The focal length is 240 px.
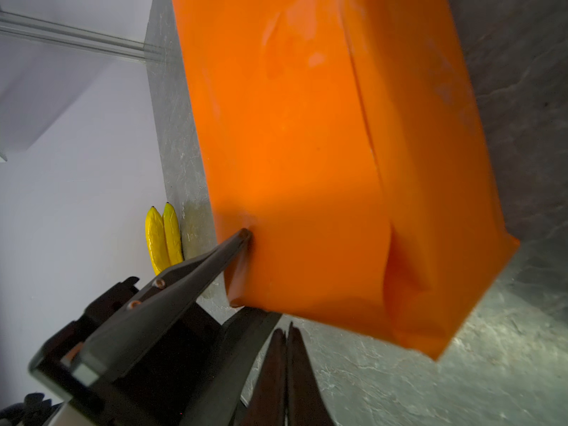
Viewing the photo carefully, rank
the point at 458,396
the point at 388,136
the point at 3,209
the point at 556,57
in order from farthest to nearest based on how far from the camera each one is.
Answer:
the point at 3,209 > the point at 458,396 > the point at 556,57 > the point at 388,136

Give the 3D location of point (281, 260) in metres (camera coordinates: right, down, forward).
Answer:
(-0.001, 0.018, 0.098)

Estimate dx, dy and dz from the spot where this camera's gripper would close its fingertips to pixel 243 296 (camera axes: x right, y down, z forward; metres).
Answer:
(-0.021, -0.006, 0.034)

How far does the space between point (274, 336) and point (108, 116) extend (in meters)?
0.749

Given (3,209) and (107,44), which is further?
(107,44)

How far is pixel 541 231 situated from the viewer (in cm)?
9.3

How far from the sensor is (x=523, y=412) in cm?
10.6

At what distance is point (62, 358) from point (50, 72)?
0.740m

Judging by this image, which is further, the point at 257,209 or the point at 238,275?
the point at 238,275

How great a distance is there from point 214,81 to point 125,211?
2.027 feet

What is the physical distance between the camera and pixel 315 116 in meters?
0.075

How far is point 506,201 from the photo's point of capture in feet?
0.327

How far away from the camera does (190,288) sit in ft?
0.360

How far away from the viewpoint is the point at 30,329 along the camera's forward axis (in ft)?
1.730

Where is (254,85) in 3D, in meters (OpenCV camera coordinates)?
(-0.013, -0.052, 0.103)

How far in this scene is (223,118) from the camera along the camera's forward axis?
130 mm

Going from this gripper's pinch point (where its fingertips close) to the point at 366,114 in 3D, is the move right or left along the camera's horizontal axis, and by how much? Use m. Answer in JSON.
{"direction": "right", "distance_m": 0.022}

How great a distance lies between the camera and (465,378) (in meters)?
0.123

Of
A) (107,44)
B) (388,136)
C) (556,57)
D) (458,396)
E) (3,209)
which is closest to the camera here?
(388,136)

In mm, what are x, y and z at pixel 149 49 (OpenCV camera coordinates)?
(-334, -381, 583)

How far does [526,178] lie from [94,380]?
0.195 meters

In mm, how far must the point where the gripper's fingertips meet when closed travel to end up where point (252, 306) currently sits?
33

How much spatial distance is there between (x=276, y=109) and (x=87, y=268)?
694mm

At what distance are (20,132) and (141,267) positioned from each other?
0.388 m

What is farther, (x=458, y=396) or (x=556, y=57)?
(x=458, y=396)

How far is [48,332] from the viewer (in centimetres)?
54.1

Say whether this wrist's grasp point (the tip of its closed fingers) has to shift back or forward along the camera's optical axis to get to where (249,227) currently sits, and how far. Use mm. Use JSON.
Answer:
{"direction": "forward", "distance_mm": 25}
